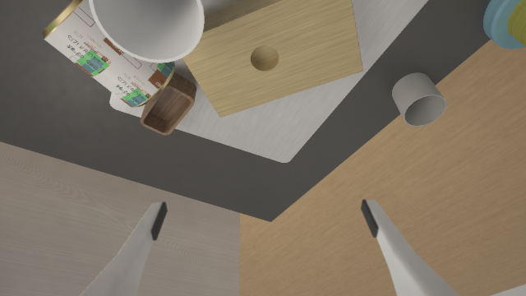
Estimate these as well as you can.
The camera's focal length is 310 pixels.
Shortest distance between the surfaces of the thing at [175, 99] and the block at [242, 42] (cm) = 2.2
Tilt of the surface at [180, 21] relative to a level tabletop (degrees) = 83
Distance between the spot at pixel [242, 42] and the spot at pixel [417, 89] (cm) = 22.8
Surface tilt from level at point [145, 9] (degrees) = 83
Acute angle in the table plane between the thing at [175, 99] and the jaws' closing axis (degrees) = 51
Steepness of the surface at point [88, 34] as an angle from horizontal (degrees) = 27
